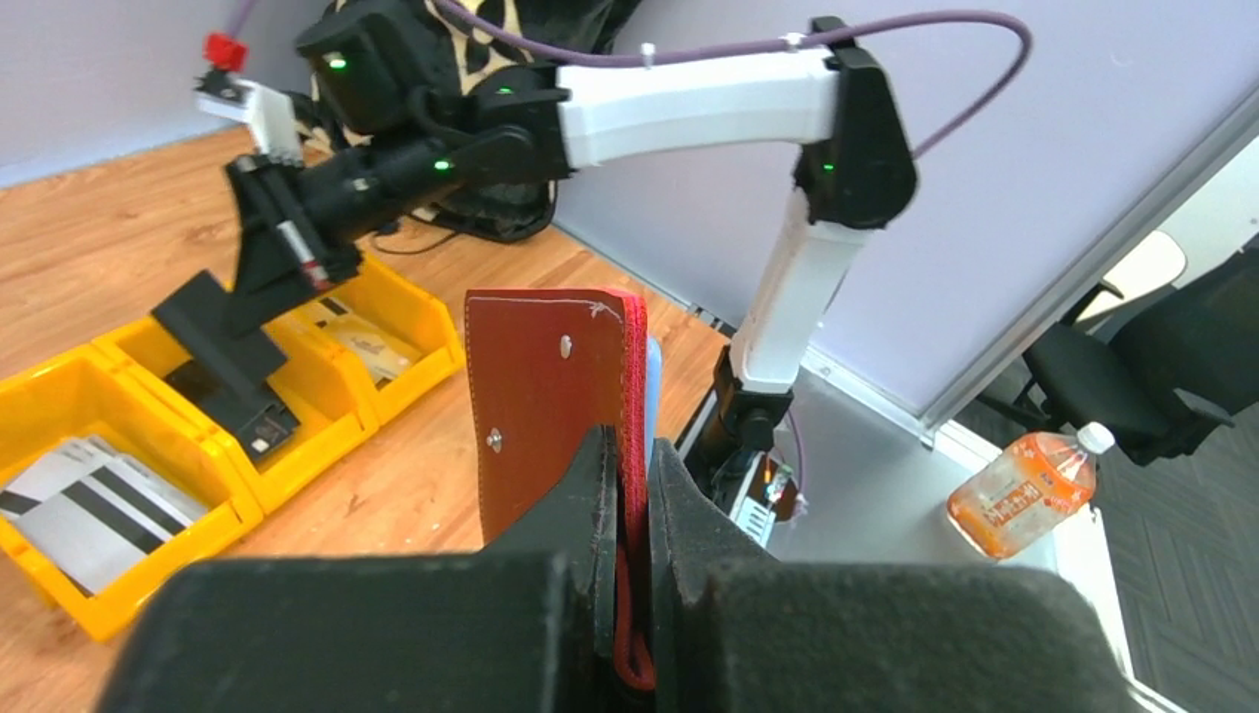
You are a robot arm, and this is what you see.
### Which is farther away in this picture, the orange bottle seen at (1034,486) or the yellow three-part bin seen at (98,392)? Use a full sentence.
Between the orange bottle seen at (1034,486) and the yellow three-part bin seen at (98,392), the one lying at greater depth is the orange bottle.

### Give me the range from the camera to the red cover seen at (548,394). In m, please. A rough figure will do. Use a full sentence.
The distance from the camera to the red cover seen at (548,394) is 0.15 m.

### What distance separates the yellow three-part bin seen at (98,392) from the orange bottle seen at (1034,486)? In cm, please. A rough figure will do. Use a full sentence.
The yellow three-part bin seen at (98,392) and the orange bottle seen at (1034,486) are 89 cm apart.

